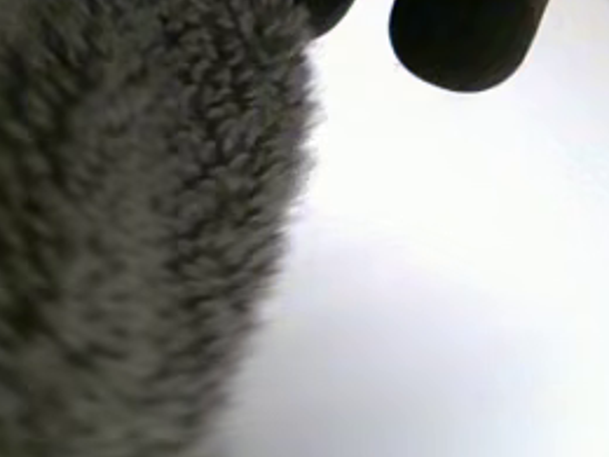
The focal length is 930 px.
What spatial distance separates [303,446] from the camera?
289 millimetres

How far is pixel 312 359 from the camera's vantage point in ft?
1.016

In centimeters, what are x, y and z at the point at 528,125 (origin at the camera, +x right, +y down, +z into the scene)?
(11.0, -5.3, 47.7)

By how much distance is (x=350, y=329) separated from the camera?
1.067 feet

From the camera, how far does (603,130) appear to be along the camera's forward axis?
517 mm

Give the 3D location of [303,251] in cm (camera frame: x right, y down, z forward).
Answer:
(-0.1, 0.8, 33.7)

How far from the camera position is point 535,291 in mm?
388

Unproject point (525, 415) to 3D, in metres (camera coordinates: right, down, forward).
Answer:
(0.073, 0.062, 0.339)

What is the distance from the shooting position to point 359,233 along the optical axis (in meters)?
0.359

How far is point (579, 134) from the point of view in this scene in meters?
0.498

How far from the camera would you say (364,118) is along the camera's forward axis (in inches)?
16.20

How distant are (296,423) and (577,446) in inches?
4.20

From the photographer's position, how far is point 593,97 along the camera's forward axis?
53.7 cm
